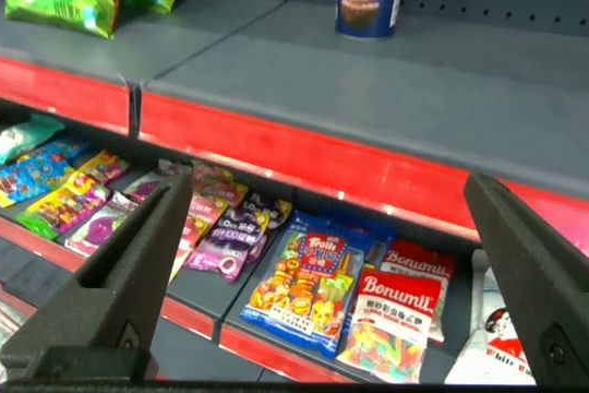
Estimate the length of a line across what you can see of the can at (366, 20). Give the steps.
True span: about 6.2 cm
Edge pixels: (336, 20), (396, 20)
Span in pixels = 396 - 336 = 60 px
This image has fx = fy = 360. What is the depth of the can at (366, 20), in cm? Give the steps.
Depth = focal length * true span / span in pixels = 360 * 6.2 / 60 = 37.2 cm
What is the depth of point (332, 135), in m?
0.24
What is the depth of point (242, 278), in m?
0.65
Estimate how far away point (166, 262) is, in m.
0.10
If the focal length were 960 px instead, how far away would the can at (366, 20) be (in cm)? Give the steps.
Depth = focal length * true span / span in pixels = 960 * 6.2 / 60 = 99.2 cm
